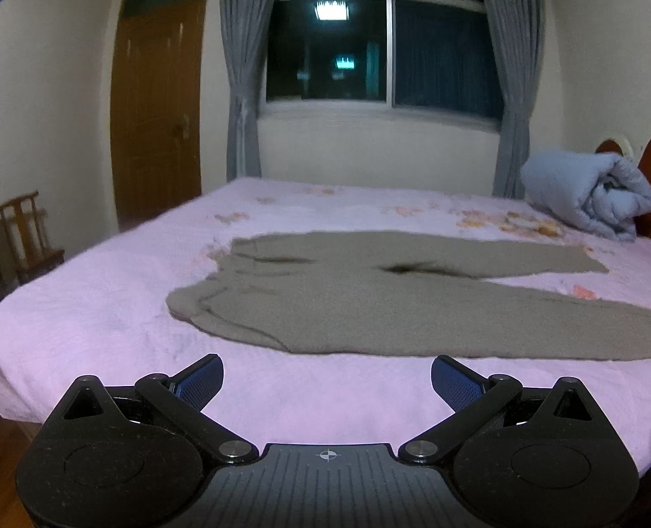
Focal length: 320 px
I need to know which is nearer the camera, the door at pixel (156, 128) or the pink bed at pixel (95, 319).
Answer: The pink bed.
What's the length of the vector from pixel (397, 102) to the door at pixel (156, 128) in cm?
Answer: Around 167 centimetres.
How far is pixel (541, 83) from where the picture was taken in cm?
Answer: Around 153 centimetres.
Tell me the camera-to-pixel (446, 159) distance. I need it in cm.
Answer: Around 185 centimetres.
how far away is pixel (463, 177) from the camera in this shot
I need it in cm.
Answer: Around 188 centimetres.
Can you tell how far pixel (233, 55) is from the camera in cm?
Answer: Around 158 centimetres.
